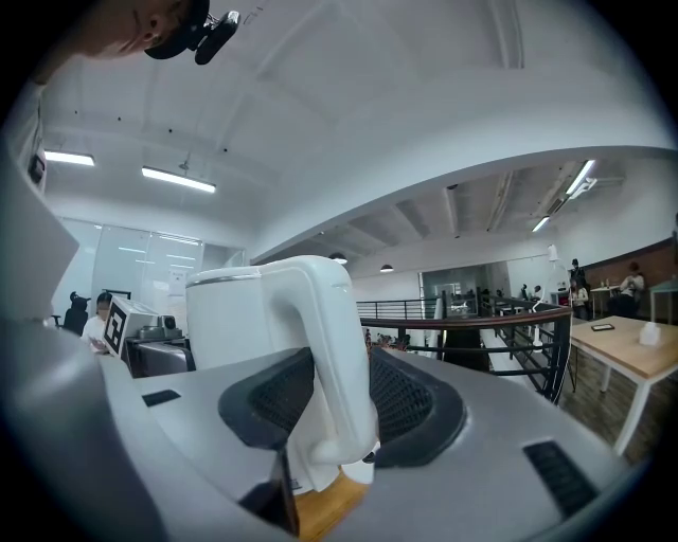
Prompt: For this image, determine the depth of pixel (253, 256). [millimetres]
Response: 3490mm.

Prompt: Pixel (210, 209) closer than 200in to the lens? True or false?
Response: True.

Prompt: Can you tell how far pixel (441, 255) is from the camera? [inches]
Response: 232.1in.

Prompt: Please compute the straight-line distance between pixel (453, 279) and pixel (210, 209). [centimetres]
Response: 846.3cm.

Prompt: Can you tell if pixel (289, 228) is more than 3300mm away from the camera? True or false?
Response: False.

